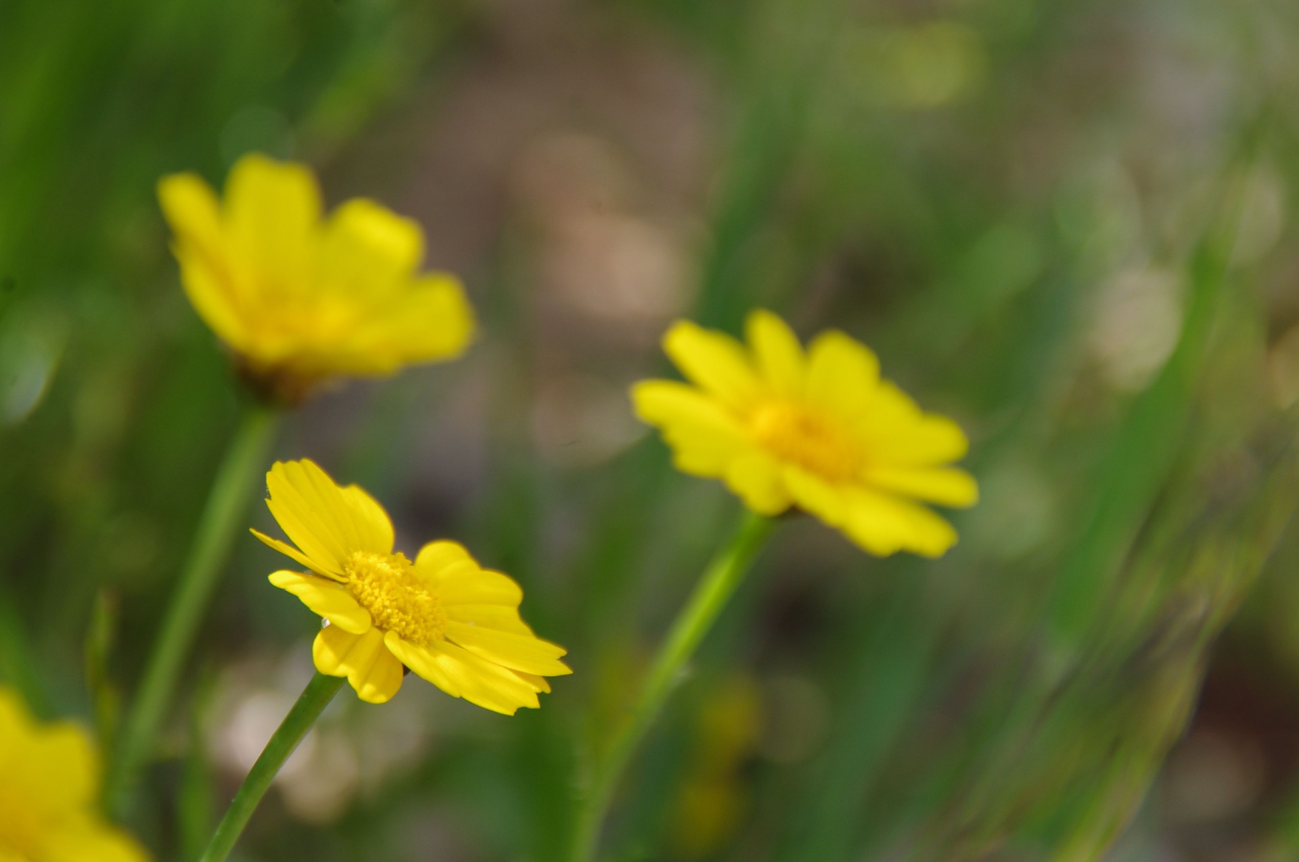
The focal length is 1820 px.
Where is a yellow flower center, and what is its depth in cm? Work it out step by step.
Pixel: (807, 439)
Opposite edges: (752, 413), (861, 465)
Size in the image = √((861 - 752)² + (465 - 413)²) = 121 px
Physical size ≈ 1.3 cm
Distance = focal length · physical size / size in the image = 1820 · 1.3 / 121 = 19.6 cm
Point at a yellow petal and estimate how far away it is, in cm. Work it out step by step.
Pixel: (273, 222)
Opposite edges: (260, 155), (285, 293)
Size in the image = √((285 - 260)² + (293 - 155)²) = 140 px
Physical size ≈ 1.6 cm
Distance = focal length · physical size / size in the image = 1820 · 1.6 / 140 = 20.8 cm
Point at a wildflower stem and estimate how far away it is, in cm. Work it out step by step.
Pixel: (190, 597)
Opposite edges: (108, 808), (264, 406)
Size in the image = √((264 - 108)² + (808 - 406)²) = 431 px
Physical size ≈ 4.6 cm
Distance = focal length · physical size / size in the image = 1820 · 4.6 / 431 = 19.4 cm
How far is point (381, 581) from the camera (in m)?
0.147
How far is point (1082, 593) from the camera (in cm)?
21.7
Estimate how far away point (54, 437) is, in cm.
27.4
